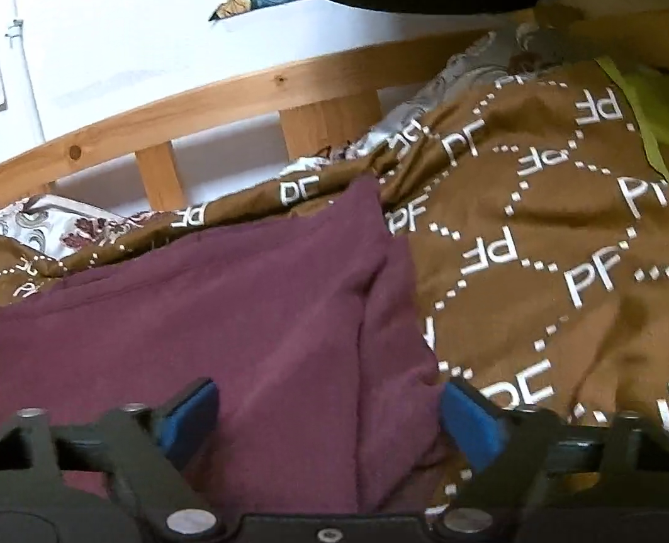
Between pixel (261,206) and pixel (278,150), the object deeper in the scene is pixel (278,150).
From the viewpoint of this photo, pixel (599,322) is 17 cm away.
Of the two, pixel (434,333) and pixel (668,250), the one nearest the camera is pixel (668,250).
